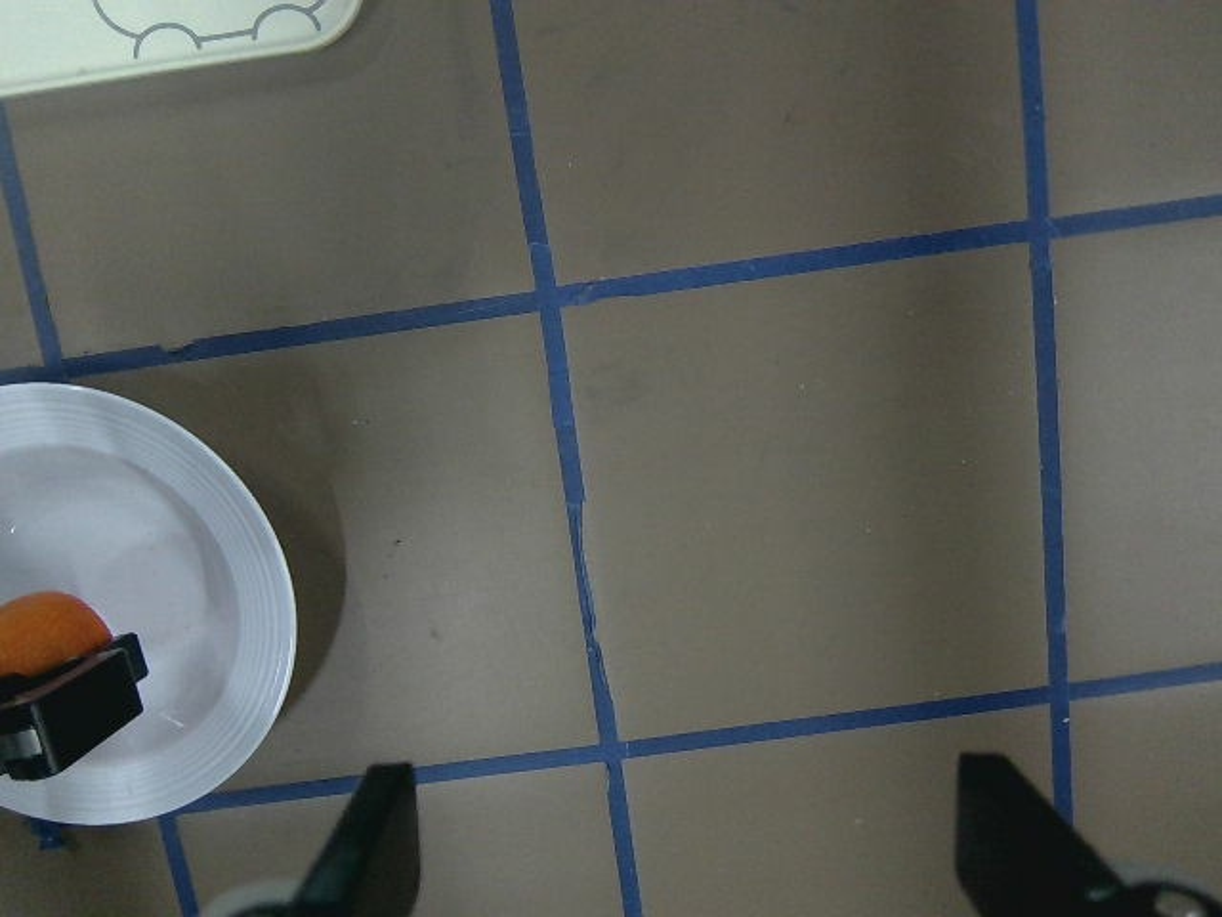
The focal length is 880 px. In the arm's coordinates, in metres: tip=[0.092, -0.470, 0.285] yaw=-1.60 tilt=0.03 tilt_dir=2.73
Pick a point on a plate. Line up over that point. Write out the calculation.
Plate: pixel (125, 514)
Spot straight below the gripper: (648, 501)
Gap right in the picture ≈ -0.261 m
Gap up in the picture ≈ -0.001 m
Picture right, in the arm's axes = (cos(yaw), sin(yaw)) = (cos(-1.60), sin(-1.60)) = (-0.029, -1.000)
Picture up, in the arm's axes = (-sin(yaw), cos(yaw)) = (1.000, -0.029)
Move = gap right × picture right + gap up × picture up = -0.261 × (-0.029, -1.000) + (-0.001) × (1.000, -0.029) = (0.007, 0.261) m
Target = tip + move = (0.092, -0.470) + (0.007, 0.261) = (0.099, -0.209) m
Length of the move = √(0.007² + 0.261²) = 0.261 m
Lined up already (within 0.02 m)? 0.261 ≥ 0.02, so no
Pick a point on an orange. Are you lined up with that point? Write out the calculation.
Orange: pixel (48, 629)
Spot straight below the gripper: (648, 501)
Gap right in the picture ≈ -0.252 m
Gap up in the picture ≈ -0.034 m
Picture right, in the arm's axes = (cos(yaw), sin(yaw)) = (cos(-1.60), sin(-1.60)) = (-0.029, -1.000)
Picture up, in the arm's axes = (-sin(yaw), cos(yaw)) = (1.000, -0.029)
Move = gap right × picture right + gap up × picture up = -0.252 × (-0.029, -1.000) + (-0.034) × (1.000, -0.029) = (-0.027, 0.253) m
Target = tip + move = (0.092, -0.470) + (-0.027, 0.253) = (0.065, -0.217) m
Length of the move = √((-0.027)² + 0.253²) = 0.254 m
Lined up (within 0.02 m)? 0.254 ≥ 0.02, so no
